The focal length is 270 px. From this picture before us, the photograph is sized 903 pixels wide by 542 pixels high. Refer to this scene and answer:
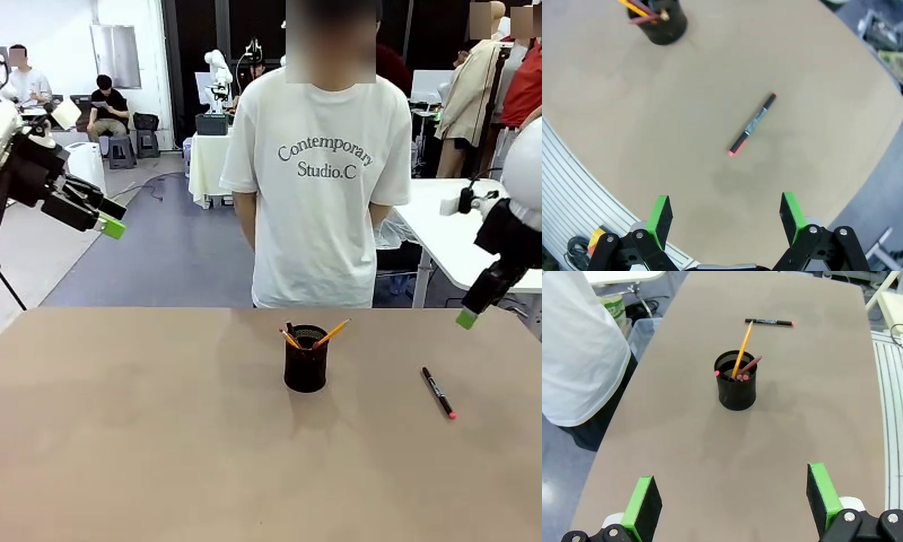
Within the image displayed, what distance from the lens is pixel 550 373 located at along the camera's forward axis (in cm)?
58.6

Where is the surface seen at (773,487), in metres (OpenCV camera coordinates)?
(0.096, 0.152, 0.491)

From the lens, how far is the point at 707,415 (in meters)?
0.58

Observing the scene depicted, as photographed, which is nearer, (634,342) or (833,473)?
(833,473)

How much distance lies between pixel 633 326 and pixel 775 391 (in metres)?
1.87

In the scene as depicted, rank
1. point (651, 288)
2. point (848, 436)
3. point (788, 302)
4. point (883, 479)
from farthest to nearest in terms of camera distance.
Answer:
point (651, 288) > point (788, 302) > point (848, 436) > point (883, 479)

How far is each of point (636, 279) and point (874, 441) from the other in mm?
938

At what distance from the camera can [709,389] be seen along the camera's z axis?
24.32 inches

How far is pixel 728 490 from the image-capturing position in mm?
497

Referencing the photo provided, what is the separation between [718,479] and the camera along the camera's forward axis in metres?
0.51

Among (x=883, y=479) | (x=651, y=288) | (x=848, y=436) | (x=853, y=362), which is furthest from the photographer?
(x=651, y=288)

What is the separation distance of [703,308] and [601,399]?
0.40 metres

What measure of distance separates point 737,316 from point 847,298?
36.8 cm

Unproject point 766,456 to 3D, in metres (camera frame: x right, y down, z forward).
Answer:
(0.085, 0.098, 0.525)

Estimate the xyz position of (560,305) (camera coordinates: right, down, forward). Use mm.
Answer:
(-375, -229, 525)

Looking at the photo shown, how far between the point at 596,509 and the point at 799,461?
418mm

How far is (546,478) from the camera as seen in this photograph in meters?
1.52

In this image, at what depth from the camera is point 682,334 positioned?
71.9 cm

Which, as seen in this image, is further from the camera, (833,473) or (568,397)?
(568,397)

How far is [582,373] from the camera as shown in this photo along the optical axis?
25.77 inches

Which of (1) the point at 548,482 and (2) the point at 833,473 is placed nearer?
(2) the point at 833,473

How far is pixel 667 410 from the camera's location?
597 mm

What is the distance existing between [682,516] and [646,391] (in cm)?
30.1
